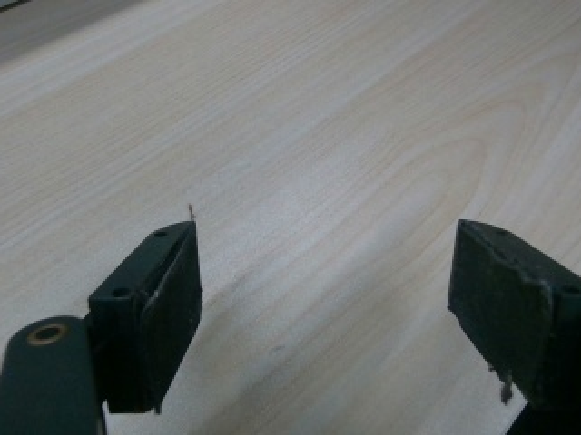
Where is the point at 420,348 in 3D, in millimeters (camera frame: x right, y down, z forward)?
(38, 39, 114)

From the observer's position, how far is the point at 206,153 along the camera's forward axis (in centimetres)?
14.3

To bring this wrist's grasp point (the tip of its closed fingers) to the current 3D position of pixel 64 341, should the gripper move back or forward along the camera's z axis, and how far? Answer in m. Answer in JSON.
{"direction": "back", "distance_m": 0.053}

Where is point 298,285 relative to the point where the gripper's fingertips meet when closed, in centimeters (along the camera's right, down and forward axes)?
(-0.9, 1.3, 0.9)

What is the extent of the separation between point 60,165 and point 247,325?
0.087 metres

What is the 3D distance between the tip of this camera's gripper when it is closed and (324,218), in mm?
21

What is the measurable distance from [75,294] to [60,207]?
3.2 cm

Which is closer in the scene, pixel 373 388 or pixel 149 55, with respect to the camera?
pixel 373 388

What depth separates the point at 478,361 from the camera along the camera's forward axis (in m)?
0.113

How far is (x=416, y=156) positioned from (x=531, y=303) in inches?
3.45

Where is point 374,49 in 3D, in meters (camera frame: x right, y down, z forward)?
(0.037, -0.073, 0.170)

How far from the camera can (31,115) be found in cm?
14.8

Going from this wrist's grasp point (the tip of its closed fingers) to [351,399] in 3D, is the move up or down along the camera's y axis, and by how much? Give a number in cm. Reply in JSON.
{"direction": "down", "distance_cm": 4.3}

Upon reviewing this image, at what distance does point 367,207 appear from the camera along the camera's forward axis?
135 mm

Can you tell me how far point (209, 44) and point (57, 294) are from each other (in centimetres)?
11.5

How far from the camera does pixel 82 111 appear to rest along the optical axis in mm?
149

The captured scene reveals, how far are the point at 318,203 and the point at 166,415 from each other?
3.06 inches

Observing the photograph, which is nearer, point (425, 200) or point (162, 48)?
point (425, 200)

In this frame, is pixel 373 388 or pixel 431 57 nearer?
pixel 373 388

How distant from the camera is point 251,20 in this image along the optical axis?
17.5cm

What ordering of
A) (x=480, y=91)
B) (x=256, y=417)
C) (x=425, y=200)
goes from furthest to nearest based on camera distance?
(x=480, y=91) > (x=425, y=200) > (x=256, y=417)

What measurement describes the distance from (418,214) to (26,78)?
0.159 meters

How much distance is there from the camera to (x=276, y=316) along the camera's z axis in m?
0.117

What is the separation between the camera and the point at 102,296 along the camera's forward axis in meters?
0.064

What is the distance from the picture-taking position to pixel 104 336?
0.065 metres

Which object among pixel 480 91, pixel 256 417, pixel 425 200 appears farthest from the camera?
pixel 480 91

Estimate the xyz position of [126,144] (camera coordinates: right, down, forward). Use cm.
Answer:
(-6.0, -2.7, 14.3)
